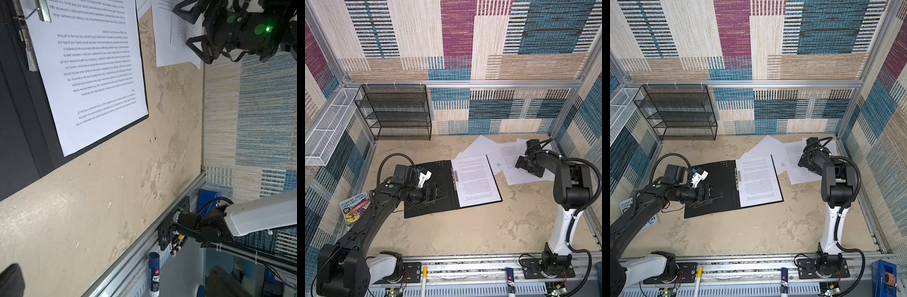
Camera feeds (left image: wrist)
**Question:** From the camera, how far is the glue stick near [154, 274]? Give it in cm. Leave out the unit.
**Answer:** 44.4

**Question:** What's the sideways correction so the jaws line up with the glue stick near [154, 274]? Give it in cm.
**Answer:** right by 8.1

